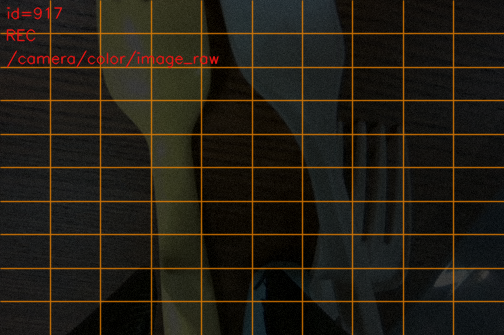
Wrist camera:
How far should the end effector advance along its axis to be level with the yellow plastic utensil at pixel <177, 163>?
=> Roughly 10mm
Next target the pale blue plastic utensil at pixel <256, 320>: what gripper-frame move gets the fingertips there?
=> Right by 17mm, down by 25mm, forward by 6mm
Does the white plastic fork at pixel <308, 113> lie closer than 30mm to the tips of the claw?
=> No
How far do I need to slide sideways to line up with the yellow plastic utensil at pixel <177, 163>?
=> Left by 9mm
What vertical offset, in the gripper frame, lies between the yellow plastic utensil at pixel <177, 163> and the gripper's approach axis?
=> Up by 35mm
